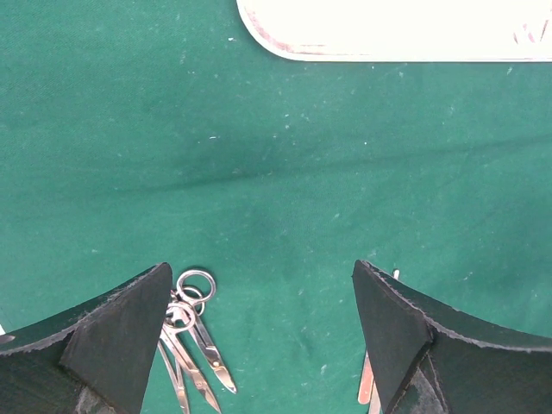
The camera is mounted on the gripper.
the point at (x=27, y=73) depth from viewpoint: 7 in
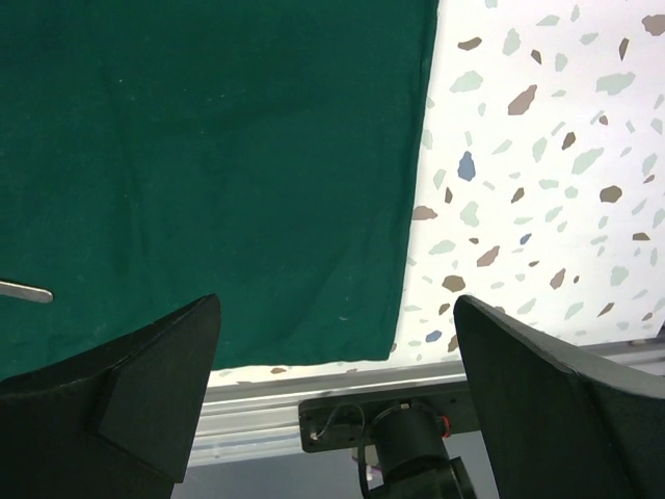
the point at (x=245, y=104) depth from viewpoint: 9 in
